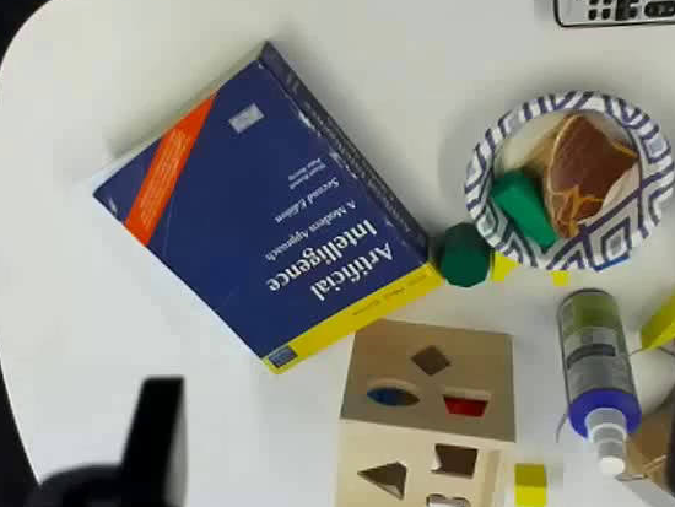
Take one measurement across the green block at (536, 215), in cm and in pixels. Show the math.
Physical span ≈ 6.7 cm
Edges: (500, 177), (557, 237)
Span in the image = sqrt((557 - 500)^2 + (237 - 177)^2) = 83 px
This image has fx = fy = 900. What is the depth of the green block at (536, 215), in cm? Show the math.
Distance from the camera = focal length * physical span / span in the image = 900 * 6.7 / 83 = 72.7 cm
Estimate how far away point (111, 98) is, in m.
0.749
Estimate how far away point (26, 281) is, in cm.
87.7
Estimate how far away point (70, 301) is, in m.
0.880
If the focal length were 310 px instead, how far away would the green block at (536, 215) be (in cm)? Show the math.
Distance from the camera = focal length * physical span / span in the image = 310 * 6.7 / 83 = 25.0 cm
